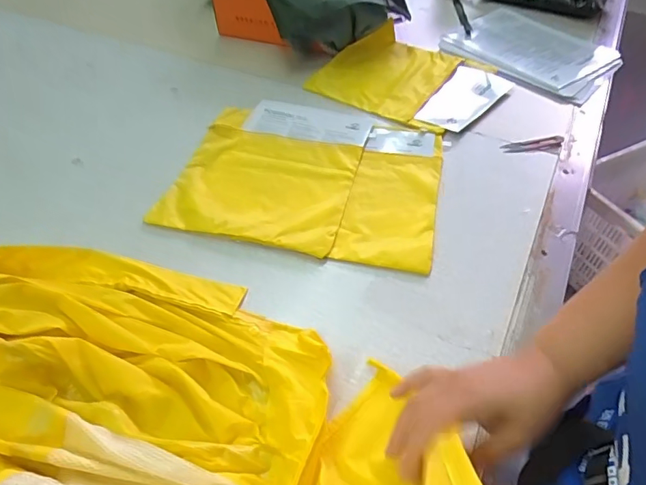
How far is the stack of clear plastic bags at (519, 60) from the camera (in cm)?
103.1
